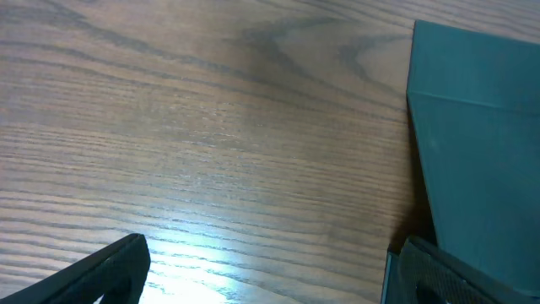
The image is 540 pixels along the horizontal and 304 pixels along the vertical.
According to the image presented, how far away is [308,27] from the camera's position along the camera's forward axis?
0.276 m

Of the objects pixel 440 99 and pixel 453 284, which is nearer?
pixel 453 284

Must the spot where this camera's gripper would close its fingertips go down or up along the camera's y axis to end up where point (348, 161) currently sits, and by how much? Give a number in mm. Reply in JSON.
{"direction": "up", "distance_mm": 24}

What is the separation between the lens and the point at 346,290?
10.74 inches

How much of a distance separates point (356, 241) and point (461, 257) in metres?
0.092

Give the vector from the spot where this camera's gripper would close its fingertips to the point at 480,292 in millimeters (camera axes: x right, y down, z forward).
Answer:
(47, -3, -36)

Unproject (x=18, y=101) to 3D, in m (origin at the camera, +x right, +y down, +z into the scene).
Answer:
(-0.231, -0.046, 0.246)

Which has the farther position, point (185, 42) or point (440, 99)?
point (440, 99)

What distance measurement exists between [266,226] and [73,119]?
205mm

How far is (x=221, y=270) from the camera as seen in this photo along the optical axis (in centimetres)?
26.1

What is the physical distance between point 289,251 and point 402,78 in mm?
211

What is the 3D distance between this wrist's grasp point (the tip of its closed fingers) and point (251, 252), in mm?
181

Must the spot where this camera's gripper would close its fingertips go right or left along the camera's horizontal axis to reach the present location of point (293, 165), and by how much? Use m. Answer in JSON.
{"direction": "right", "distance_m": 0.022}

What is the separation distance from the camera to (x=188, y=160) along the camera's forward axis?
0.260 metres

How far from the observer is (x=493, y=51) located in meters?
0.295

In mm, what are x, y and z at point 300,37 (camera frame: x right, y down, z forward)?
(29, -115, 274)

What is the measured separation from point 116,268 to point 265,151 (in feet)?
0.648

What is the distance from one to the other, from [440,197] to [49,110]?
0.354m

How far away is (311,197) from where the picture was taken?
272 mm

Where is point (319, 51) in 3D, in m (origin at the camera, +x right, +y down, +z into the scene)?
(0.048, -0.101, 0.276)

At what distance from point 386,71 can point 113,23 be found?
272 mm

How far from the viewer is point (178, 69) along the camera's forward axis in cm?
26.1

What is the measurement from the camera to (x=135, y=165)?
0.837 feet

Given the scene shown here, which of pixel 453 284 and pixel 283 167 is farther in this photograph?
pixel 283 167

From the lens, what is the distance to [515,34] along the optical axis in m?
0.299
